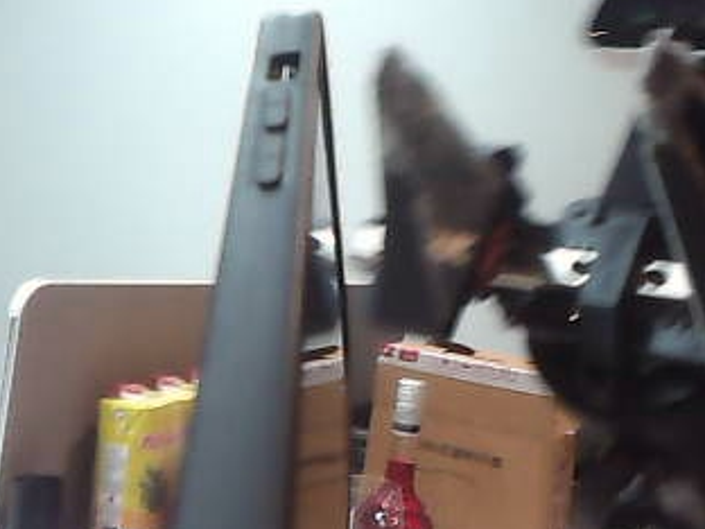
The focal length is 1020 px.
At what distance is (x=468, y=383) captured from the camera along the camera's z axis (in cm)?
130.6

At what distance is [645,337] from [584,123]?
2.011 meters

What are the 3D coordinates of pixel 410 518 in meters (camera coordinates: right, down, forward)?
(0.062, 0.272, 1.098)

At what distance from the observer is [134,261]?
2.637m

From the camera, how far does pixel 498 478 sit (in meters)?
1.294

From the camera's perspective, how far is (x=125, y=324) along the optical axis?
1.139 meters

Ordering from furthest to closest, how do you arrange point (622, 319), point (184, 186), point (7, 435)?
1. point (184, 186)
2. point (7, 435)
3. point (622, 319)

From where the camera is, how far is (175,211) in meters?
2.585

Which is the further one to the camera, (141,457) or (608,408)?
(141,457)

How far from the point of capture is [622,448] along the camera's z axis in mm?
261

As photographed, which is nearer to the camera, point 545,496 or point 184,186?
point 545,496

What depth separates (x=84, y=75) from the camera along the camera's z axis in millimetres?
2678

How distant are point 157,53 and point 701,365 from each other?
248.2 centimetres

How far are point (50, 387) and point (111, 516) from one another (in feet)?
0.499

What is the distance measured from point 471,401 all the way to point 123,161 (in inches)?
62.54

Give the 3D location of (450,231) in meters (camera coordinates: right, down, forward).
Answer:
(0.024, -0.008, 0.253)

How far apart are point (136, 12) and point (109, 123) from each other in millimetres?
290

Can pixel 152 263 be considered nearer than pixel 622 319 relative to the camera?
No

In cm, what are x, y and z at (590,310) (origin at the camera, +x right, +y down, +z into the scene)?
(5.8, 1.1, 24.9)

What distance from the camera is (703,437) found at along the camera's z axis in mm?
257

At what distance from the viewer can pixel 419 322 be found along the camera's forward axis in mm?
261

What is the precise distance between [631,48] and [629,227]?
0.241ft

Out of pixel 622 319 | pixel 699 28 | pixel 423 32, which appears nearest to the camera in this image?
pixel 622 319
